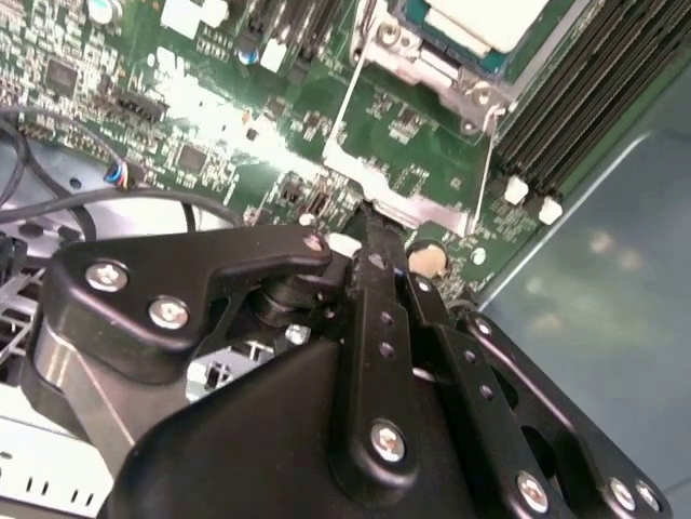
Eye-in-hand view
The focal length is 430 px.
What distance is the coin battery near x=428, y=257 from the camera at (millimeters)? 216 mm
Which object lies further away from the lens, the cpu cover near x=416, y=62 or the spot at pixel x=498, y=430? The cpu cover near x=416, y=62
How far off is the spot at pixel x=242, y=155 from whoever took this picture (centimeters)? 19.2 cm
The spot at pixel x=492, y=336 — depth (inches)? 4.6 in
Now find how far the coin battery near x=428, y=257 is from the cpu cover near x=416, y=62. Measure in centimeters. 9.2 cm
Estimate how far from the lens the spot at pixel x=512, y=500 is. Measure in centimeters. 6.2 cm
